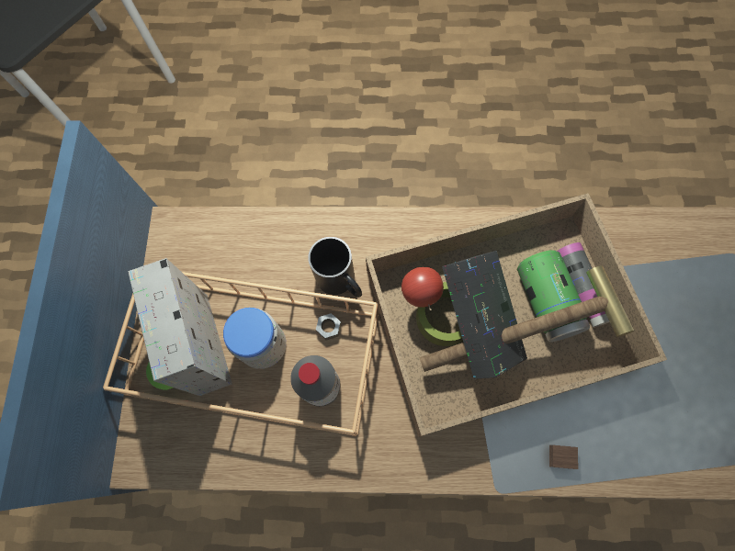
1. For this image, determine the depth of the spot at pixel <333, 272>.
98.4 centimeters
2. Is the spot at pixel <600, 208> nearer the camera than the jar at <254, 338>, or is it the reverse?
the jar at <254, 338>
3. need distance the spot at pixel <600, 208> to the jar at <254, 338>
66.7 centimeters
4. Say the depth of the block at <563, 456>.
85.8 centimeters
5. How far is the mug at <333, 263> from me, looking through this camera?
99.0 centimeters
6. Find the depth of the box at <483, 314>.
84.0 centimeters
